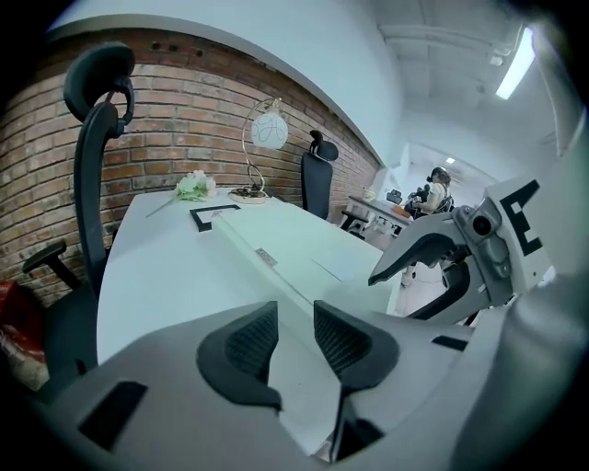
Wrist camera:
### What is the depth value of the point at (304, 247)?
The photo places the point at (304, 247) at a depth of 8.7 in.

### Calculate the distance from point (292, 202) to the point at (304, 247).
The distance from point (292, 202) to the point at (304, 247) is 37.1 in.

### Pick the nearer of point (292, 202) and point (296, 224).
From the camera's viewpoint, the closer of point (292, 202) and point (296, 224) is point (296, 224).

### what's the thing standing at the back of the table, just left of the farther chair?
It's a lamp with a round whitish shade hanging from a curved stand.

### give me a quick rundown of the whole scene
A wrist or gripper camera looks over a white table with a lamp, a pale flower, a black square frame and a flat pale panel on it. Black office chairs stand by the table near a brick wall, and another gripper reaches in from the right. Farther back there's a person near another table in a white-walled room.

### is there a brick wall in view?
Yes, there's a brick wall behind the table.

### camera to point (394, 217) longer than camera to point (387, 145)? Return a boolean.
False

